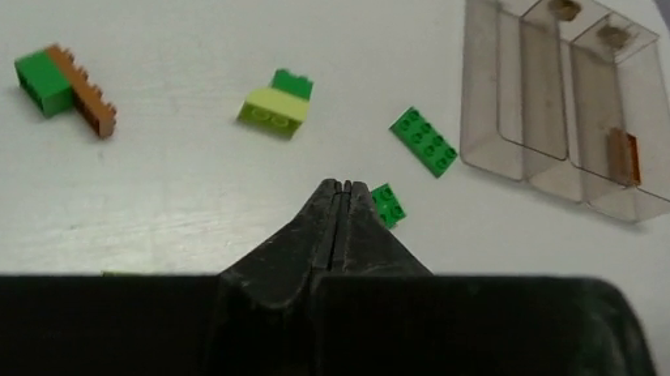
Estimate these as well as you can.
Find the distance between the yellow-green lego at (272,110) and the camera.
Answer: 38.9 cm
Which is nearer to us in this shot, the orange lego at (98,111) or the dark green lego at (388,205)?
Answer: the orange lego
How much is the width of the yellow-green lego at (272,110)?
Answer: 4.5 cm
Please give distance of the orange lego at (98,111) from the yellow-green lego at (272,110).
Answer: 11.8 cm
